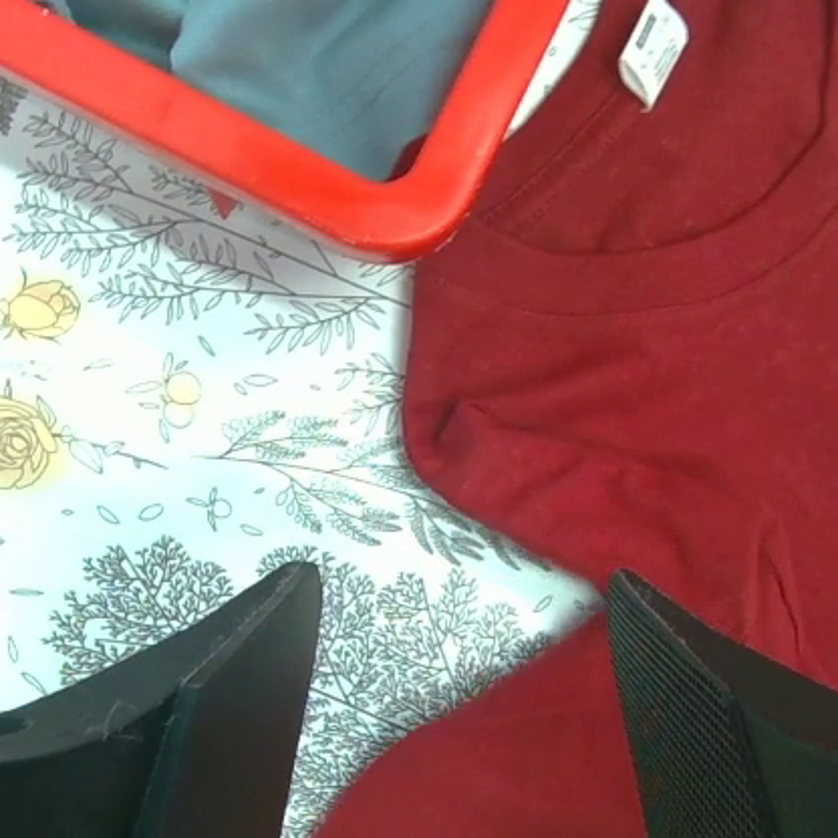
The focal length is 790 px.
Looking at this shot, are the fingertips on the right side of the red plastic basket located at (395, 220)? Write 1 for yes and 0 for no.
1
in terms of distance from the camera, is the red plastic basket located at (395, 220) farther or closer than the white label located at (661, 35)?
Closer
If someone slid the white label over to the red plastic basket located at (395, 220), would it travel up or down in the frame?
Down
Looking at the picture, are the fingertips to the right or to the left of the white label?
Left
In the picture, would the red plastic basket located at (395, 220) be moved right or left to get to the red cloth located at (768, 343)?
Right
